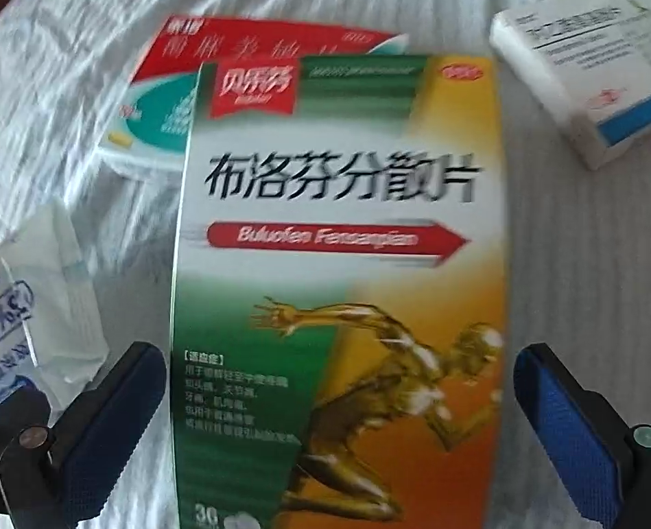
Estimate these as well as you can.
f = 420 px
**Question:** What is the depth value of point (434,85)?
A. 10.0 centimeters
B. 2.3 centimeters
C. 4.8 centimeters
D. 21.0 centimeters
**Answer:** A

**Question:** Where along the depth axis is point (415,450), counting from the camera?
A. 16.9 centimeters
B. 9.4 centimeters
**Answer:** B

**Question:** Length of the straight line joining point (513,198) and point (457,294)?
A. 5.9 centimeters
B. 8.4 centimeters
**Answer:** A

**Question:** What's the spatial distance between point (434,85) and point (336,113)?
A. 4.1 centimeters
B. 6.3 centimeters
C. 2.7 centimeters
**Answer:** C

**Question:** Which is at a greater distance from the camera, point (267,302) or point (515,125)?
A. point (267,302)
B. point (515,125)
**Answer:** B

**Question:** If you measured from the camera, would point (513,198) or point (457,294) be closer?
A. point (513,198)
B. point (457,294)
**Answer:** B

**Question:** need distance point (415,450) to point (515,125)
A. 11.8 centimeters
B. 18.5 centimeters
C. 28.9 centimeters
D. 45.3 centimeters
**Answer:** A

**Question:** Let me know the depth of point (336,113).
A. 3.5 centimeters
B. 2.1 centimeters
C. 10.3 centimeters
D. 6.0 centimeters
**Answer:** C

